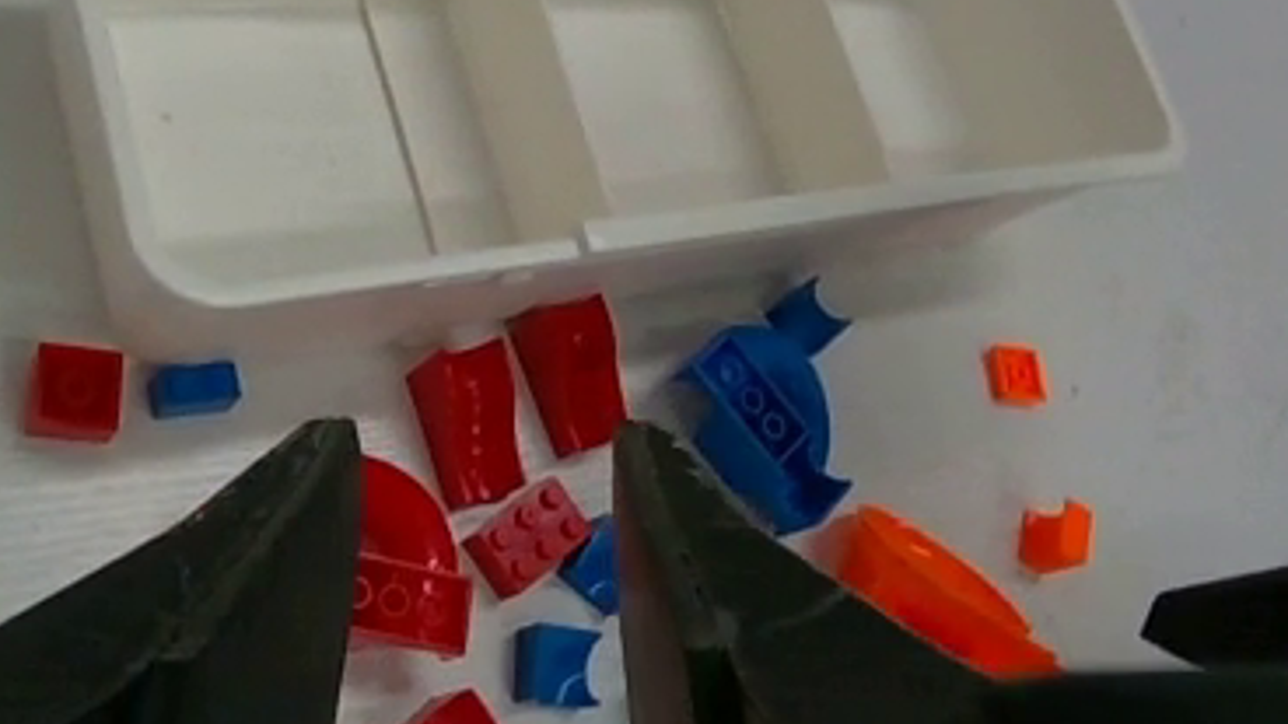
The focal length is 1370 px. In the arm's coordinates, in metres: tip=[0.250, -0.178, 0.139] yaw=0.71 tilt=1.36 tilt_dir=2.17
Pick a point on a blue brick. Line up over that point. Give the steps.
Blue brick: pixel (187, 386)
Spot straight below the gripper: (201, 665)
Offset right in the image ≈ -0.011 m
Offset up in the image ≈ 0.052 m
Image right, in the arm's axes = (cos(yaw), sin(yaw)) = (cos(0.71), sin(0.71)) = (0.758, 0.652)
Image up, in the arm's axes = (-sin(yaw), cos(yaw)) = (-0.652, 0.758)
Move = offset right * image right + offset up * image up = -0.011 * (0.758, 0.652) + 0.052 * (-0.652, 0.758) = (-0.042, 0.032) m
Target = tip + move = (0.250, -0.178) + (-0.042, 0.032) = (0.208, -0.146) m
Distance to move = sqrt((-0.042)^2 + 0.032^2) = 0.053 m
Already lined up (within 0.02 m)? 0.053 >= 0.02, so no
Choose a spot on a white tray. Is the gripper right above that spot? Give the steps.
White tray: pixel (404, 78)
Spot straight below the gripper: (201, 665)
Offset right in the image ≈ 0.031 m
Offset up in the image ≈ 0.139 m
Image right, in the arm's axes = (cos(yaw), sin(yaw)) = (cos(0.71), sin(0.71)) = (0.758, 0.652)
Image up, in the arm's axes = (-sin(yaw), cos(yaw)) = (-0.652, 0.758)
Move = offset right * image right + offset up * image up = 0.031 * (0.758, 0.652) + 0.139 * (-0.652, 0.758) = (-0.067, 0.126) m
Target = tip + move = (0.250, -0.178) + (-0.067, 0.126) = (0.183, -0.052) m
Distance to move = sqrt((-0.067)^2 + 0.126^2) = 0.143 m
Lined up (within 0.02 m)? 0.143 >= 0.02, so no
